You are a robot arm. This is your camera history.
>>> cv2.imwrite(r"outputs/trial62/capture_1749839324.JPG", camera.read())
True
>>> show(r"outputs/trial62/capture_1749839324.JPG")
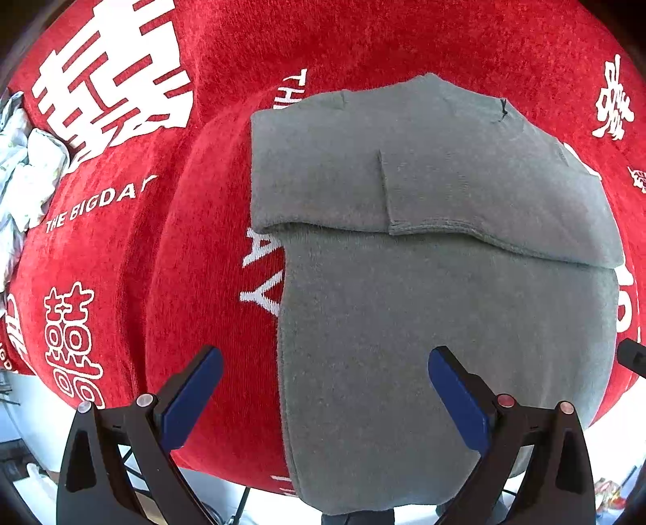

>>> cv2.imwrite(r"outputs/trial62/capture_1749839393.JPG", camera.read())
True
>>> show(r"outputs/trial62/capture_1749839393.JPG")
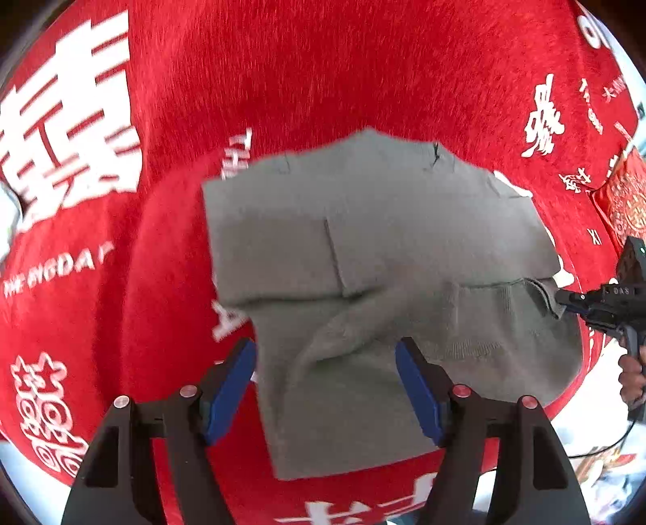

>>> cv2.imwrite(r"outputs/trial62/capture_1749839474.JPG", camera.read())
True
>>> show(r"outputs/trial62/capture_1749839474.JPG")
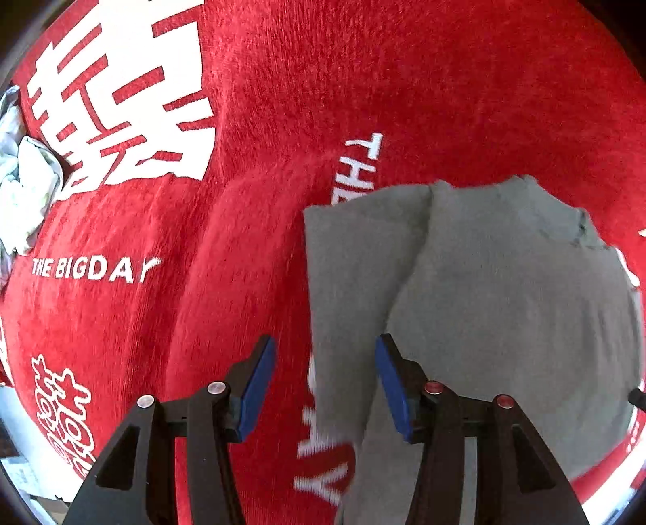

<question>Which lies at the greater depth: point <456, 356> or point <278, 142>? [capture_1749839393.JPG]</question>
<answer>point <278, 142></answer>
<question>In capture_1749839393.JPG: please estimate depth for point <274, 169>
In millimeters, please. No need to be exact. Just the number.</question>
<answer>248</answer>
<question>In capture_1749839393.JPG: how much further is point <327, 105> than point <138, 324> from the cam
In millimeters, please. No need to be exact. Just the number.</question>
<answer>75</answer>
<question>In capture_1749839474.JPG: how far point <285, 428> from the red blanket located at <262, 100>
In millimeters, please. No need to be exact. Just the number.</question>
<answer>244</answer>
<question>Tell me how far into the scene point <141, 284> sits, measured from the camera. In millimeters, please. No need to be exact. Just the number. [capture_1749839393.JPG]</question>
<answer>211</answer>
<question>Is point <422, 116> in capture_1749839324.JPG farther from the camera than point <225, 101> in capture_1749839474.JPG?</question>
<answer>Yes</answer>
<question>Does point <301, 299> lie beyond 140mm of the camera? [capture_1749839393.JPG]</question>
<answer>Yes</answer>
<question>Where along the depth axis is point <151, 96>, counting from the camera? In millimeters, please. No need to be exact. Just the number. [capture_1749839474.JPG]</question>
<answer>166</answer>
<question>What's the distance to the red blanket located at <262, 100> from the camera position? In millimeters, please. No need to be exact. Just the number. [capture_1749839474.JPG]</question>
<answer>167</answer>
